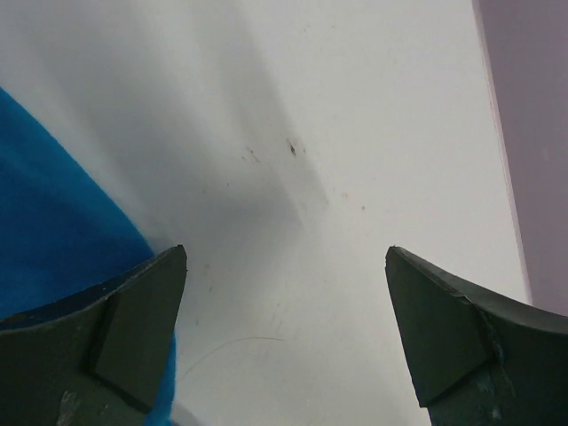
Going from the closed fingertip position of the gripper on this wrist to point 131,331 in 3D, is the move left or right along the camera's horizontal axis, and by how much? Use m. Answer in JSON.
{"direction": "left", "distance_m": 0.043}

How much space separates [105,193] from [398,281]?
12.1cm

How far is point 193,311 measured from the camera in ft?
0.583

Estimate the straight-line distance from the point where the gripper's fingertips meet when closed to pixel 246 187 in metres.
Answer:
0.051

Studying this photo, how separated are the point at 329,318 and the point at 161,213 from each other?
12.8 centimetres

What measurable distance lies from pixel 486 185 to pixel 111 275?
30.6 cm

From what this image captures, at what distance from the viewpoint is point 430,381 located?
0.341 feet

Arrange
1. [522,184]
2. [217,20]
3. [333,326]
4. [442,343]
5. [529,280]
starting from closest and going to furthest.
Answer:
1. [442,343]
2. [217,20]
3. [333,326]
4. [522,184]
5. [529,280]

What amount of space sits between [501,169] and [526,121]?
4.5 cm

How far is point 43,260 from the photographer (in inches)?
5.07

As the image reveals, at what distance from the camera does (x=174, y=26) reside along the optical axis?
159 millimetres

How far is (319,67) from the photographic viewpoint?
20.3cm

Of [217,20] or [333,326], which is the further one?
[333,326]

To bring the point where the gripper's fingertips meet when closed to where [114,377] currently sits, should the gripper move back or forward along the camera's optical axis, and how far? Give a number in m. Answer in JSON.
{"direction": "back", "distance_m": 0.059}

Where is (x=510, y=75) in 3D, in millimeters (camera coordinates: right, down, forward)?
(185, -111, 288)

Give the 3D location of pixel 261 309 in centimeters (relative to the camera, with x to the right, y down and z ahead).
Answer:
(-1.4, 5.6, 20.0)

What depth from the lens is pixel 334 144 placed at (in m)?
0.214

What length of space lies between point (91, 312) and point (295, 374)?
0.548 ft

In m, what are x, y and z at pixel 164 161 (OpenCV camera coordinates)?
(-0.056, -0.023, 0.163)

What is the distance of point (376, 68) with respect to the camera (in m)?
0.226

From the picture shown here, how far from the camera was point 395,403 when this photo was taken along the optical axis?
27.8 centimetres

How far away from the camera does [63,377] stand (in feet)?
0.230

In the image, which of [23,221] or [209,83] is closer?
[23,221]

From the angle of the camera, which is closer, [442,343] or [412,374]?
[442,343]

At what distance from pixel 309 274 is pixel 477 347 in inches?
5.49

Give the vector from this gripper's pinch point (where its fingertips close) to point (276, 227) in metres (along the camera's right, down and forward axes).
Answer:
(-0.004, -0.007, 0.049)

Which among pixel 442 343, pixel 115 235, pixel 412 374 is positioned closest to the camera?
pixel 442 343
